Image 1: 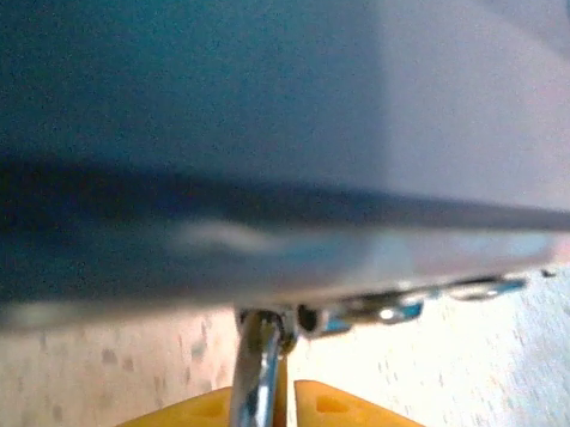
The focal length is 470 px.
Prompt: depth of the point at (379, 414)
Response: 7.5 centimeters

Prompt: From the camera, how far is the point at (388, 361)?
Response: 15.9 centimeters

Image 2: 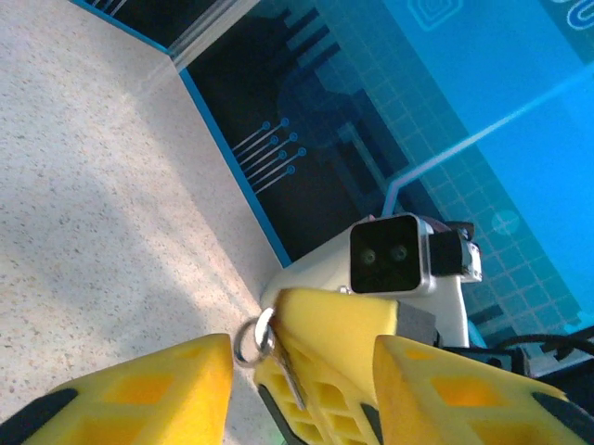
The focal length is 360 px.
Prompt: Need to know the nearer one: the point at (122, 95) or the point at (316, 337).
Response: The point at (316, 337)

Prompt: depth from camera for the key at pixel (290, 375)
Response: 11.0 centimeters

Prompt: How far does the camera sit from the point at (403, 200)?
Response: 67.8 centimeters

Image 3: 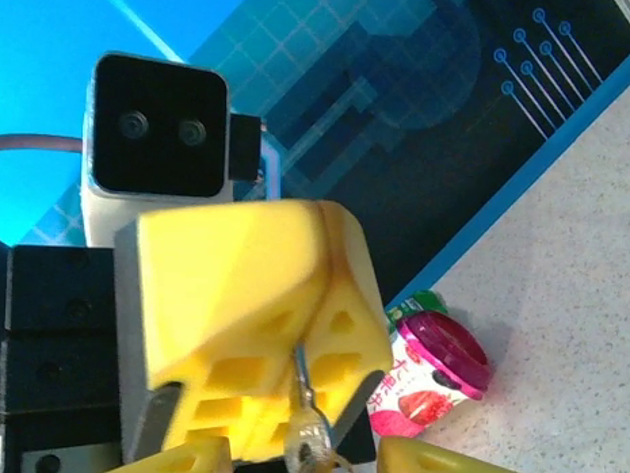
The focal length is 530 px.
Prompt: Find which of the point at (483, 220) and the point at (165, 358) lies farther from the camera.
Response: The point at (483, 220)

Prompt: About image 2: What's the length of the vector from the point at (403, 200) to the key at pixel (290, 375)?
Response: 60.9 centimeters

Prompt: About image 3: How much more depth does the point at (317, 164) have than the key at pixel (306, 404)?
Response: 60.5 centimeters

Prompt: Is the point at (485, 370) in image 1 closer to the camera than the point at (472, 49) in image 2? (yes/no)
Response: Yes

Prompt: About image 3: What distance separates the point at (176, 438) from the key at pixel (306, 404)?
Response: 2.6 centimeters

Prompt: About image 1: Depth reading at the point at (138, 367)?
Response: 9.8 centimeters

